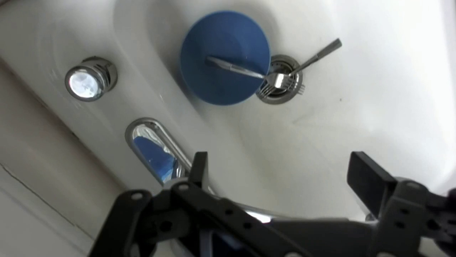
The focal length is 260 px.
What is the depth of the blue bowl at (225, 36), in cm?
48.1
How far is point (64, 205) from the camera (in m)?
0.321
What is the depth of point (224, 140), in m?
0.590
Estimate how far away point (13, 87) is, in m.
0.316
